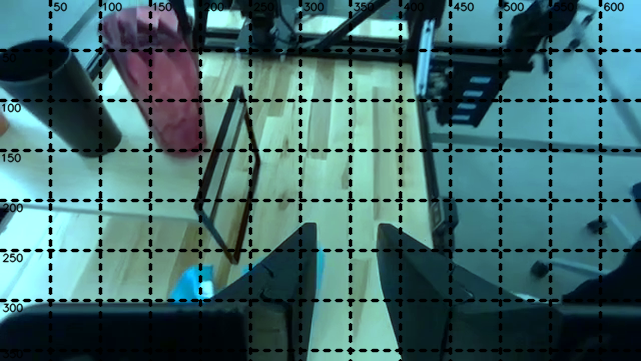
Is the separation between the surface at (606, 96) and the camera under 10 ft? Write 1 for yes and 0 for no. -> 1
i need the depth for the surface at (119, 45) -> 1.0 ft or so.
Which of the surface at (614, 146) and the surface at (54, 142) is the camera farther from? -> The surface at (614, 146), by depth.
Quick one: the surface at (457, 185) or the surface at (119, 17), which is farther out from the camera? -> That's the surface at (457, 185).
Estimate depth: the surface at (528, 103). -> Close to 6.6 ft.
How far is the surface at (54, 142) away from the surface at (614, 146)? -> Approximately 8.1 ft.
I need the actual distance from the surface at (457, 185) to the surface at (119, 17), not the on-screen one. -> I get 5.3 ft.
